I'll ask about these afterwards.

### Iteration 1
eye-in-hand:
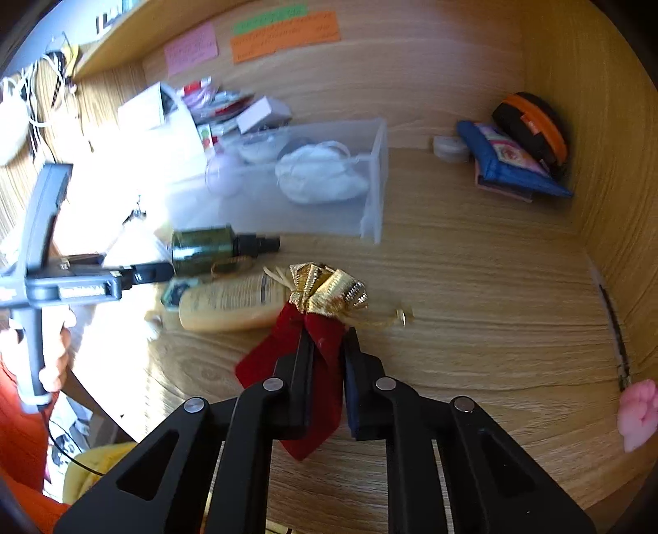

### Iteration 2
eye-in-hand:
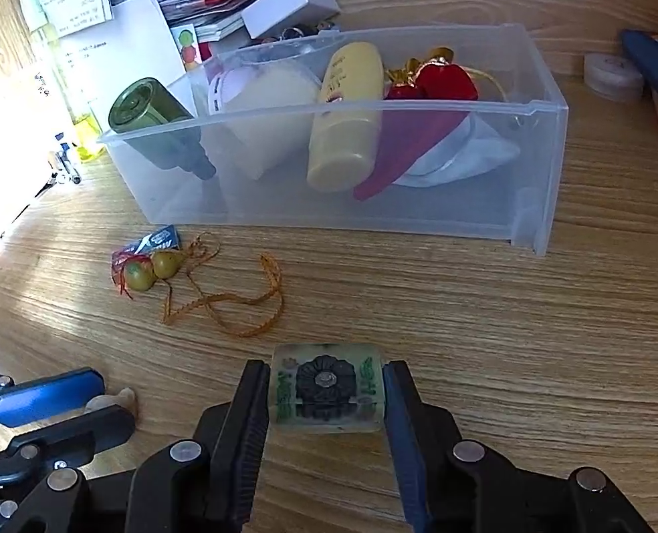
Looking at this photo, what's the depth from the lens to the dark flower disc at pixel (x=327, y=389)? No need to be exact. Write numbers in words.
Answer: Eleven centimetres.
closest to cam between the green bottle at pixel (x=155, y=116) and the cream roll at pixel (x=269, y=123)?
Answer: The cream roll.
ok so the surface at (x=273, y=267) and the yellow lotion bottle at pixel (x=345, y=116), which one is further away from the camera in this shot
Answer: The surface at (x=273, y=267).
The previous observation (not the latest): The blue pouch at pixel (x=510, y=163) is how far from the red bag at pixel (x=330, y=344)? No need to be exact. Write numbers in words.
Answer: Twenty-seven centimetres.
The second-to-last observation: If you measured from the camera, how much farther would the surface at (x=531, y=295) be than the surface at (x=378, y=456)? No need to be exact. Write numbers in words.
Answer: Five centimetres.
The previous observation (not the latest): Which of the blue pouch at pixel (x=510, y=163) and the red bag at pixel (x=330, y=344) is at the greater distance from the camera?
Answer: The blue pouch.
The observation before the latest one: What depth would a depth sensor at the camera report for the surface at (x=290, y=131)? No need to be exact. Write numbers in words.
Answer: Thirty-one centimetres.
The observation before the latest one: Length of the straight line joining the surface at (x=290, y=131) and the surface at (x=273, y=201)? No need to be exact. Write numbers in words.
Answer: Sixteen centimetres.
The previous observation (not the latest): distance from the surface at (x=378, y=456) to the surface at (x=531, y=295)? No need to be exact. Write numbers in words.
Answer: Sixteen centimetres.
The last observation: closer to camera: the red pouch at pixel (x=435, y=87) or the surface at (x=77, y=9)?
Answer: The red pouch at pixel (x=435, y=87).
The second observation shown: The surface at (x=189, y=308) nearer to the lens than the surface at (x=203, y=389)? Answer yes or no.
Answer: No.
